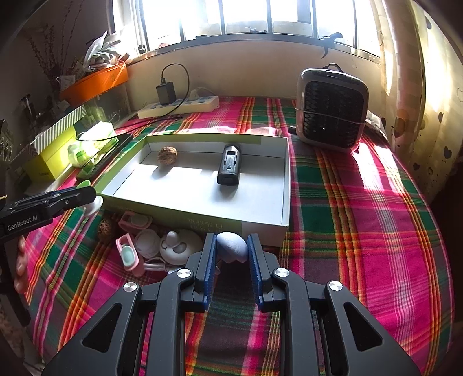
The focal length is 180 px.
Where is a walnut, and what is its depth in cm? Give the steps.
Pixel: (167, 154)
Edges: (167, 146), (167, 165)
Size in pixels = 165 - 146 = 19 px
Real size: about 2.8 cm
Depth = focal length * real size / size in pixels = 180 * 2.8 / 19 = 26.5 cm
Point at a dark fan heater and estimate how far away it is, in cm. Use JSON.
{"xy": [332, 103], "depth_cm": 20.6}
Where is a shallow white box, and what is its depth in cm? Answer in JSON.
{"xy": [182, 193], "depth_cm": 21.9}
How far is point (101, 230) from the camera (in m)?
0.161
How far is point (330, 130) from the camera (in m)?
0.235
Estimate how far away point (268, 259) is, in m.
0.092
